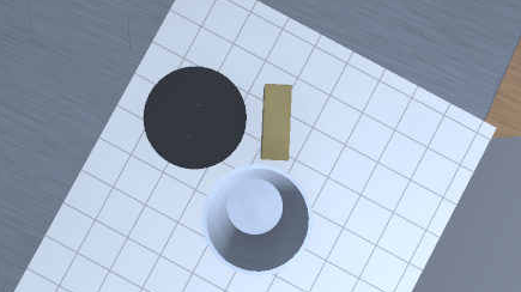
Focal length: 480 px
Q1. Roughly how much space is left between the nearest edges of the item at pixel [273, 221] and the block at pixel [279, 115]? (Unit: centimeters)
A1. 1.0 cm

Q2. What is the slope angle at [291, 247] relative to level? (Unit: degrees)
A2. 82 deg

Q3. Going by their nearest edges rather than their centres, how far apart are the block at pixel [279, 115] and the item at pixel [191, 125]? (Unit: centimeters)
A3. 1.4 cm

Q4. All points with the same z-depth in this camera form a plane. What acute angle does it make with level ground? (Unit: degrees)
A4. 2 deg

